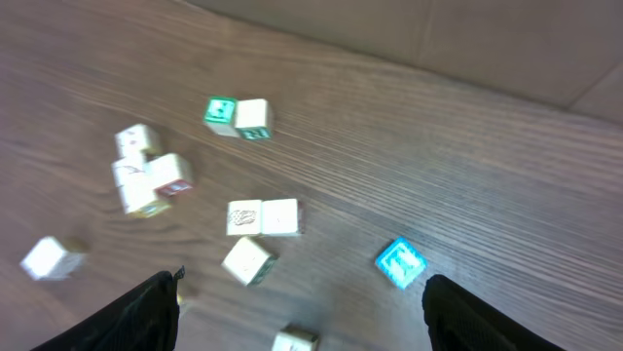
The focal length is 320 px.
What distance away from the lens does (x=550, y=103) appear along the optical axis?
0.30m

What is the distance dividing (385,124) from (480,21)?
0.382 feet

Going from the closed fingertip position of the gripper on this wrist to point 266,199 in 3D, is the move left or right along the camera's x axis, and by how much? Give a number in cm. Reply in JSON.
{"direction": "left", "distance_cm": 4.2}

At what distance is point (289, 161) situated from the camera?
32.6cm

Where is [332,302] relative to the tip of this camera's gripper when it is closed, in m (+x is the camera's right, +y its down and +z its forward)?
(0.021, 0.077, 0.181)

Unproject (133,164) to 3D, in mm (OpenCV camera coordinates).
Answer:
(-179, -10, 322)

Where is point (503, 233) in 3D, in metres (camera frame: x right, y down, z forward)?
(0.168, 0.051, 0.269)

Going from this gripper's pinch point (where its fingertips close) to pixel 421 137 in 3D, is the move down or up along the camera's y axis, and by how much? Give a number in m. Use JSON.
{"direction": "up", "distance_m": 0.070}

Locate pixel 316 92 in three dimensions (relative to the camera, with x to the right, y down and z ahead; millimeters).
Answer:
(9, -90, 347)

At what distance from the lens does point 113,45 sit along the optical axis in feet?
1.41

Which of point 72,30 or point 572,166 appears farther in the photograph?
point 72,30

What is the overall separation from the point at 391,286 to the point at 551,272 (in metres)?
0.13

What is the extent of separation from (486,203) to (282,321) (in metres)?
0.21

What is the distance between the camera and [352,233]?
0.29 meters

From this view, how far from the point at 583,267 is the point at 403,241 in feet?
0.48

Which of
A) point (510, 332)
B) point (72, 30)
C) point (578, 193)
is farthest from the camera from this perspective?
point (72, 30)

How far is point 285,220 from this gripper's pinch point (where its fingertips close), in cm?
18.1

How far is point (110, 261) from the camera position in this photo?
325 millimetres

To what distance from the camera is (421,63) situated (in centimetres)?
33.6

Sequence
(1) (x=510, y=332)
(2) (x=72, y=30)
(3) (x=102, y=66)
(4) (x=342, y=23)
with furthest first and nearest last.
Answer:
(2) (x=72, y=30)
(3) (x=102, y=66)
(4) (x=342, y=23)
(1) (x=510, y=332)

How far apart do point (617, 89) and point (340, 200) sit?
244mm

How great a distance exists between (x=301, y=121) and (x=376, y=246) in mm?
150

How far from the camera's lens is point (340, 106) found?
0.34 m

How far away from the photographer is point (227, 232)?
0.31 meters

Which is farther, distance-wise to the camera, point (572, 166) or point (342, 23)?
point (342, 23)

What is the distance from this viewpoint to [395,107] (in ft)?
1.07

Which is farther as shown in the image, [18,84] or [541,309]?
[18,84]
